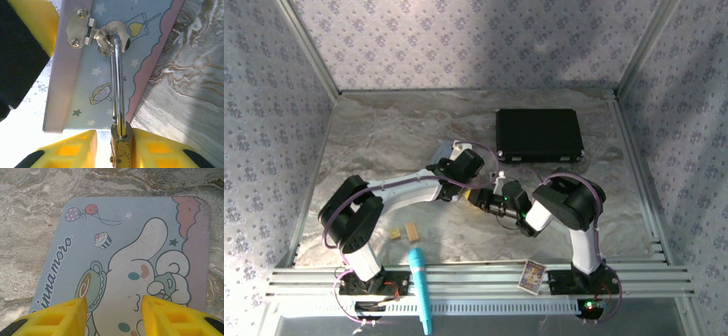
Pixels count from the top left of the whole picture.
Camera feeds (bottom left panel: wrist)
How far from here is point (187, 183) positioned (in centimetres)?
18.9

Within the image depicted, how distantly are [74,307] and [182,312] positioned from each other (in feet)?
0.182

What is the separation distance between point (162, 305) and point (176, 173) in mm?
194

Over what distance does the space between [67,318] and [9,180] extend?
409mm

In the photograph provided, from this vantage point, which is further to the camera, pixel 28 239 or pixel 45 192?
pixel 45 192

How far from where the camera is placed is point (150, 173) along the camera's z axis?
213mm

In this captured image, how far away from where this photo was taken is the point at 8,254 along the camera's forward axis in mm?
261

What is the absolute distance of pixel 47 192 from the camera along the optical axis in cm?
27.8

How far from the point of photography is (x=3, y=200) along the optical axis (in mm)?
321

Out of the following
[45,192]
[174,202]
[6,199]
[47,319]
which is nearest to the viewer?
[47,319]

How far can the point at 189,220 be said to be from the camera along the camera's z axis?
0.176 meters

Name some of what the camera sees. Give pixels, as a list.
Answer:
- tin (121, 237)

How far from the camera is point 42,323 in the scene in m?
0.067

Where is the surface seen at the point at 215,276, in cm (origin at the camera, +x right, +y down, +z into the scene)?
(10.9, 2.6, 14.8)

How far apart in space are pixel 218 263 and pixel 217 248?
0.017m

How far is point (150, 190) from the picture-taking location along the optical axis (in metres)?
0.203

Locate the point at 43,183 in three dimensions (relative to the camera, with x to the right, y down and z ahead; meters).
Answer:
(-0.143, -0.142, 0.291)

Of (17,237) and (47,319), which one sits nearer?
(47,319)
